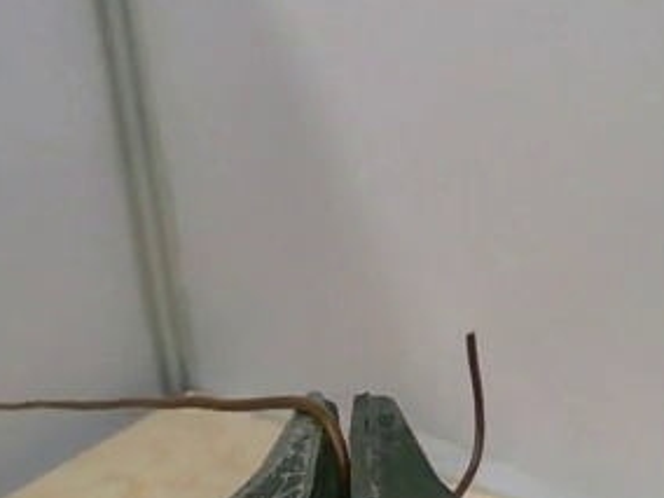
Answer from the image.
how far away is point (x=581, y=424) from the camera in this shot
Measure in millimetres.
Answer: 795 millimetres
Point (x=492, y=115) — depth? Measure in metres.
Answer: 0.765 metres
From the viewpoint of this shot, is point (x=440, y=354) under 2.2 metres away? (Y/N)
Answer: Y
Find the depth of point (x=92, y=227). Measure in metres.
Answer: 1.004 metres
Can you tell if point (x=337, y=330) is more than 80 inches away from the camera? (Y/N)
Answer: N
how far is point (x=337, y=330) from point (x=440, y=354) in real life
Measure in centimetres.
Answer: 11.6 centimetres
